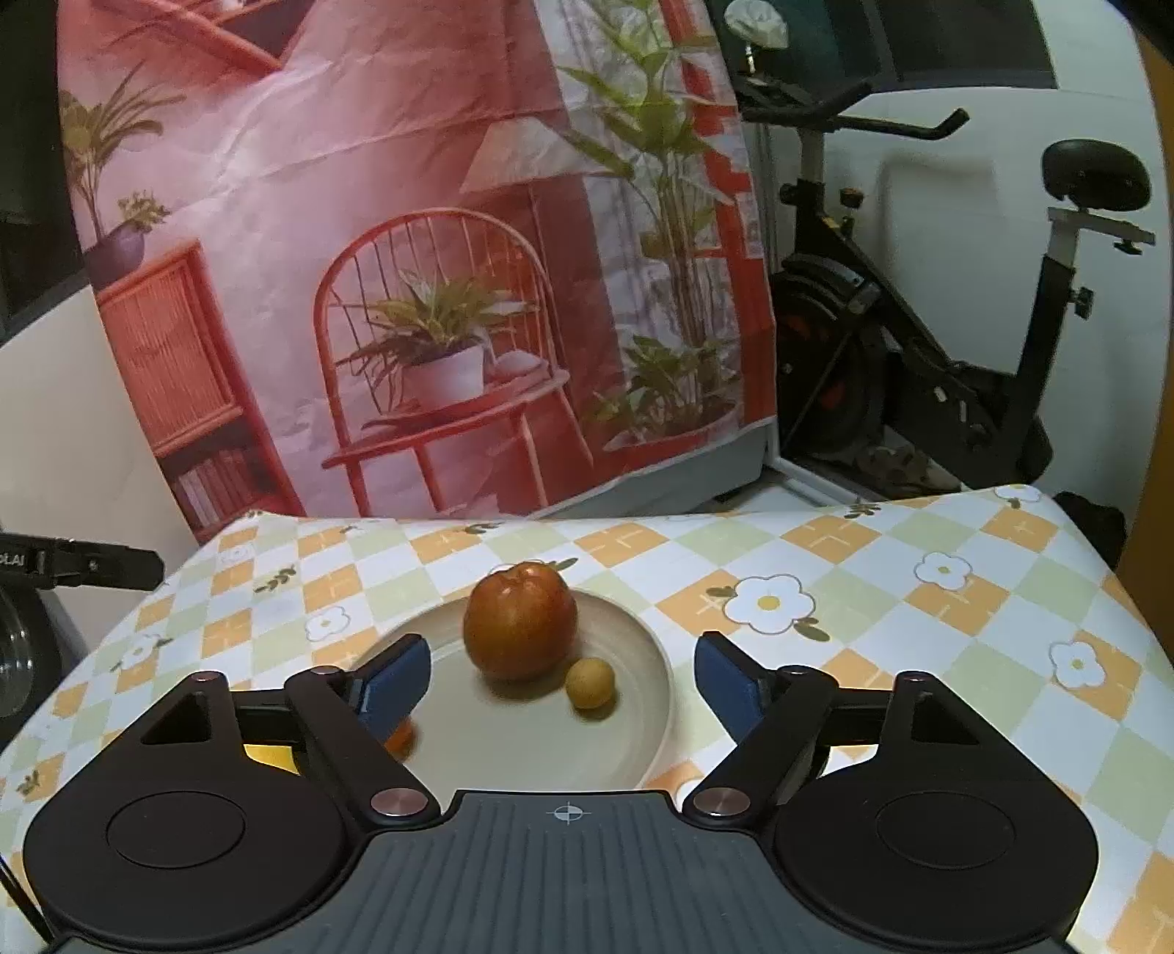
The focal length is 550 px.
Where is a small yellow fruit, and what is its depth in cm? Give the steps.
Pixel: (588, 684)
Opposite edges: (564, 683), (614, 683)
Size in pixels = 614 - 564 = 50 px
Real size: about 2.6 cm
Depth = focal length * real size / size in pixels = 550 * 2.6 / 50 = 28.6 cm
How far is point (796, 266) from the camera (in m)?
1.064
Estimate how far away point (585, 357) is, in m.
0.983
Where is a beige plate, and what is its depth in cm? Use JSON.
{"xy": [478, 733], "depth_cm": 27.6}
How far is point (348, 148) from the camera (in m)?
0.666
